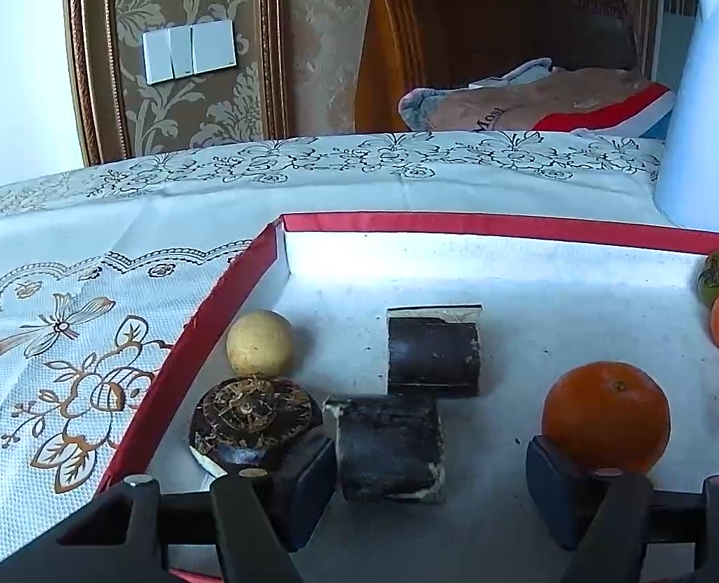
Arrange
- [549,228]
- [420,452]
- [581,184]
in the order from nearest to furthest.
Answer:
[420,452], [549,228], [581,184]

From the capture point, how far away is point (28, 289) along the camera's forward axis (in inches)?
11.60

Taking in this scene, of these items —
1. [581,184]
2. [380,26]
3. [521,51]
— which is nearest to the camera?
[581,184]

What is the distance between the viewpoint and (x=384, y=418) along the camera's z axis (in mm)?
142

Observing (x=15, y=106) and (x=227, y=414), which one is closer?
(x=227, y=414)

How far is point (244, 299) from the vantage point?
0.745 feet

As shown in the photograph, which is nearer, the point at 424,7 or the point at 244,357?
the point at 244,357

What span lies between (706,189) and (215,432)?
13.67 inches

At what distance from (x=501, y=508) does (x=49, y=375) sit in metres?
0.209

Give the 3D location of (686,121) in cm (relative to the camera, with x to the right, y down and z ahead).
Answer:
(23.3, -12.9, 31.2)

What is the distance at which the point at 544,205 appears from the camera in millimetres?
357

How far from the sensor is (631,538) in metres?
0.067

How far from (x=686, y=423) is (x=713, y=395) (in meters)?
0.024

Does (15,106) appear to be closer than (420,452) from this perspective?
No

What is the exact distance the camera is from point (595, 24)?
1.762 metres

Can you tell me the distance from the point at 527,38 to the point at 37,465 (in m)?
1.597

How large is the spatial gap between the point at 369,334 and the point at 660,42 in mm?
3716

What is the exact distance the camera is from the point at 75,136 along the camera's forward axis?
71.6 cm

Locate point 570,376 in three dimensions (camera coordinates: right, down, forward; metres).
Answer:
(0.067, 0.027, 0.155)

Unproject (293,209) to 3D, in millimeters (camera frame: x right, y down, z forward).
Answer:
(-48, -58, 367)

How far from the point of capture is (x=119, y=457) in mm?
131

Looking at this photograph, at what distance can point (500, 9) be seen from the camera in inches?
50.24

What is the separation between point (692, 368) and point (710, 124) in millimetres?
206
